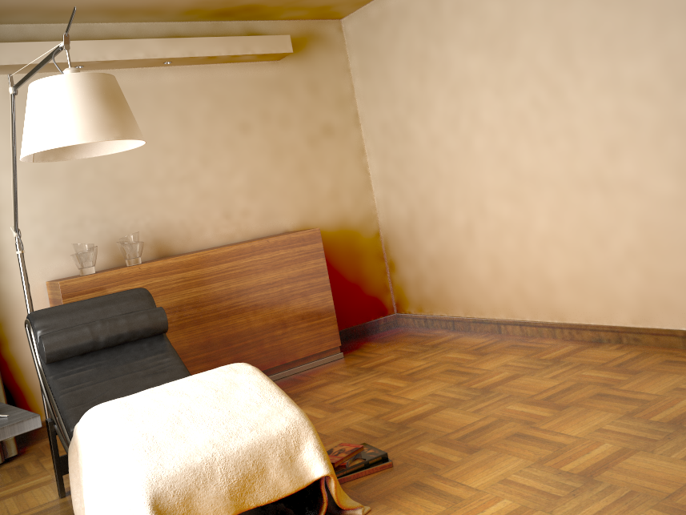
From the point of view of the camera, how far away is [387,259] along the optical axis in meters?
5.63

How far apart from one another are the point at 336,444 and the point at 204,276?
1.60 metres

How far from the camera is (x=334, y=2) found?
16.3 feet

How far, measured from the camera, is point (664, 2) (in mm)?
3221

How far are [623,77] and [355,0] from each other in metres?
2.23

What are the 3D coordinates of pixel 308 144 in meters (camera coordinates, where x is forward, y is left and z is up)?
(5.30, 0.26, 0.85)

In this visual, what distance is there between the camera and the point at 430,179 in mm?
4970

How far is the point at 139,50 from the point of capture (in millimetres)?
4422

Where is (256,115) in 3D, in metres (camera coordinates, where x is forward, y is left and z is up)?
(5.09, 0.63, 1.03)

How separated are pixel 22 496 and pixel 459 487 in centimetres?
206

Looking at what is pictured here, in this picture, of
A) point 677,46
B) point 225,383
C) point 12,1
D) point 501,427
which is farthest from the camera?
point 12,1

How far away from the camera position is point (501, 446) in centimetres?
281

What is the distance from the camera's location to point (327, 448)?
318 cm

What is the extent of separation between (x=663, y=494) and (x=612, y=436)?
50 centimetres

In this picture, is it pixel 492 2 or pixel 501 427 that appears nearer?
pixel 501 427

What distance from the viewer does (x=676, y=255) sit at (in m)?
3.48

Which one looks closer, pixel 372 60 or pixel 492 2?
pixel 492 2

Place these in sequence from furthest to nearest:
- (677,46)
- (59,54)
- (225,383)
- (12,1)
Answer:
(59,54) > (12,1) > (677,46) > (225,383)

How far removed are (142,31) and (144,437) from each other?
3234 millimetres

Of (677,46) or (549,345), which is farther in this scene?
(549,345)

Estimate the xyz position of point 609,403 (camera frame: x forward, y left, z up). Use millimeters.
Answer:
(3033, -1128, -612)

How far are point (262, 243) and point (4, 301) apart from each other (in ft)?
5.03

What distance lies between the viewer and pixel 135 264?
4.34 metres
